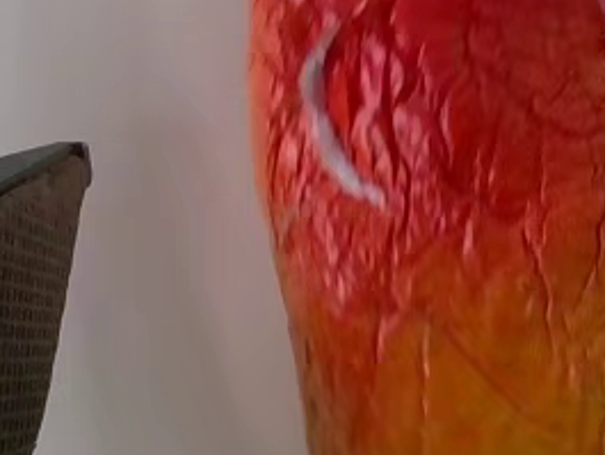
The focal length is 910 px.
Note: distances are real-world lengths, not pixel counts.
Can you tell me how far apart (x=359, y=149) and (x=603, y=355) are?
2.6 centimetres

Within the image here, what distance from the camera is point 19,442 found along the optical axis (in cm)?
8.1

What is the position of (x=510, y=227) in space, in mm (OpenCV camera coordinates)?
(17, 0, 73)

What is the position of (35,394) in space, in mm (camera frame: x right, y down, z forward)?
(-25, 15, 85)

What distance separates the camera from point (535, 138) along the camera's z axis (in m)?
0.075

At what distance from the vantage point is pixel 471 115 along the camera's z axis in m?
0.076

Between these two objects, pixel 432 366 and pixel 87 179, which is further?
pixel 87 179

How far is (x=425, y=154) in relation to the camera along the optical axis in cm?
7.6

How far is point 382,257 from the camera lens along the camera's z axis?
0.077m

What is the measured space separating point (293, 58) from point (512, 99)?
0.83 inches

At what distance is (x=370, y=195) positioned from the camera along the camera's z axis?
7.8 centimetres

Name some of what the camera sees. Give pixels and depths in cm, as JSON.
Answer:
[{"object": "red-and-yellow mango-like fruit", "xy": [501, 222], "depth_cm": 7.3}]

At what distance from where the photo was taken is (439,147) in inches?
2.98

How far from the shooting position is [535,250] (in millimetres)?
72
